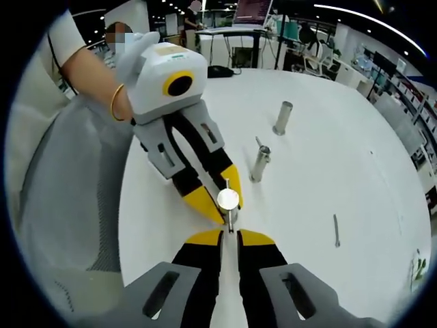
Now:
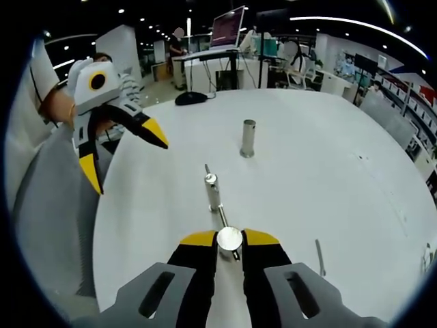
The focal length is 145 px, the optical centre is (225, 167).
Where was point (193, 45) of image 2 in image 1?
[208, 19]
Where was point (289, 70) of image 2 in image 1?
[306, 55]
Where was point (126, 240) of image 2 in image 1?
[163, 209]
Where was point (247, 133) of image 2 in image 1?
[284, 114]
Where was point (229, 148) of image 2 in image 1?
[262, 124]
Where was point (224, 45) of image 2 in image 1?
[250, 24]
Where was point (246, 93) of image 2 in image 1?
[270, 74]
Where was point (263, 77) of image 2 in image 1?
[281, 58]
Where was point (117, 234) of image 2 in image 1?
[150, 203]
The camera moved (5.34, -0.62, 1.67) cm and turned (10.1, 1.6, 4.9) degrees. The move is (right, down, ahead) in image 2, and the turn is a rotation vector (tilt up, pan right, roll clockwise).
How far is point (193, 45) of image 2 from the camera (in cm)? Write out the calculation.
Match in image 1: (208, 19)
Lens distortion: too large to triangulate
Depth by eye ≈ 331.7 cm
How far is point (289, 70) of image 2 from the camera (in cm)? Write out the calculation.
Match in image 1: (306, 55)
Lens distortion: too large to triangulate
Depth by eye ≈ 169.9 cm
